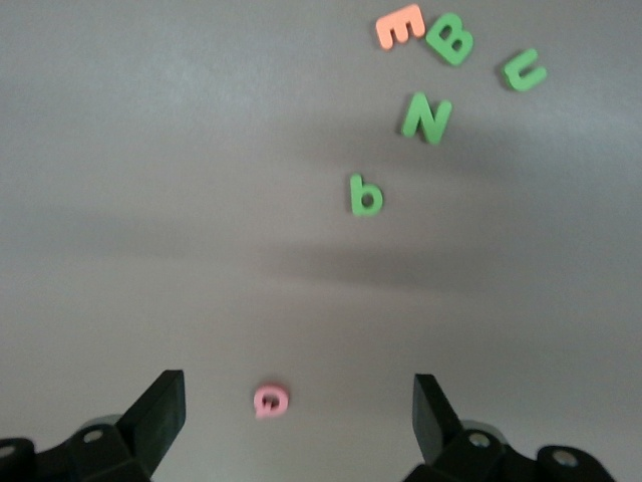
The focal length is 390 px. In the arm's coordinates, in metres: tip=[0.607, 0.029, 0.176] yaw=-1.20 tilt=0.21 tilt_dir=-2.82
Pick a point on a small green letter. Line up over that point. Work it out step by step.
Small green letter: pixel (453, 47)
Spot straight below the gripper: (313, 259)
Offset right in the picture ≈ 0.105 m
Offset up in the picture ≈ 0.161 m
Picture right, in the arm's axes = (cos(yaw), sin(yaw)) = (cos(-1.20), sin(-1.20)) = (0.362, -0.932)
Picture up, in the arm's axes = (-sin(yaw), cos(yaw)) = (0.932, 0.362)
Move = offset right × picture right + offset up × picture up = 0.105 × (0.362, -0.932) + 0.161 × (0.932, 0.362) = (0.188, -0.040) m
New position = tip + move = (0.607, 0.029) + (0.188, -0.040) = (0.795, -0.011) m
Distance to move = √(0.188² + (-0.040)²) = 0.192 m
Lined up before the move (within 0.02 m)? 0.192 ≥ 0.02, so no
